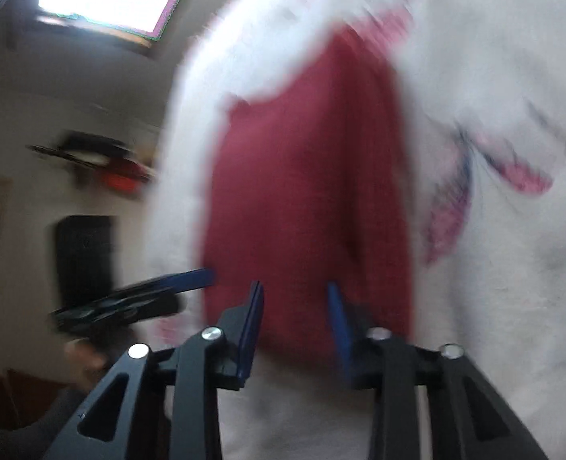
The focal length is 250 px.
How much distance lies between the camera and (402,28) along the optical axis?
0.479 feet

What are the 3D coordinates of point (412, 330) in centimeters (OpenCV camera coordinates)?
(7.1, 5.7, 11.4)

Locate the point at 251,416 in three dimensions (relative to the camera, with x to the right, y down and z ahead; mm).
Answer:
(-39, 210, 215)

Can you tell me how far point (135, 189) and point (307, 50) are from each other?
2.14m

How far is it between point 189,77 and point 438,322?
1.25 meters

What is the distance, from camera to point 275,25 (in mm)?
416

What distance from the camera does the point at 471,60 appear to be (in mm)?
95

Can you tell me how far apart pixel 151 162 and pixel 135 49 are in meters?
1.10

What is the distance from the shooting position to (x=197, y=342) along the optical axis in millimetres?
72

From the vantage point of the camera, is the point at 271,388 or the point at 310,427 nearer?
the point at 310,427

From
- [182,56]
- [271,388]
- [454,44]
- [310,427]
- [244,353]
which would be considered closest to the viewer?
[244,353]

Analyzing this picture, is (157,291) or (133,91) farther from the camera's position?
(133,91)

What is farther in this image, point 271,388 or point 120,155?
point 120,155

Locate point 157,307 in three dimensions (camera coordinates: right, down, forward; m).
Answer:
(-0.122, 0.075, 0.205)

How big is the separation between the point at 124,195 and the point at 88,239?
87.21 inches

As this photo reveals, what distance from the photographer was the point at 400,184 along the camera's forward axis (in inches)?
5.28

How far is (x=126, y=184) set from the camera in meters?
1.80

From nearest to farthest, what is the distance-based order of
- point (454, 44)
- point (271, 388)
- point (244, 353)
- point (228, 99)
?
point (244, 353) → point (454, 44) → point (271, 388) → point (228, 99)

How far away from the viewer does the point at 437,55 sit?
11.8 cm

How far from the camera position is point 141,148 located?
206.7 centimetres

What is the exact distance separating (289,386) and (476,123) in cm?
23.8

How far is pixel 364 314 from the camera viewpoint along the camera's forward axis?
89 millimetres

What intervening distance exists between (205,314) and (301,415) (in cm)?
13.3
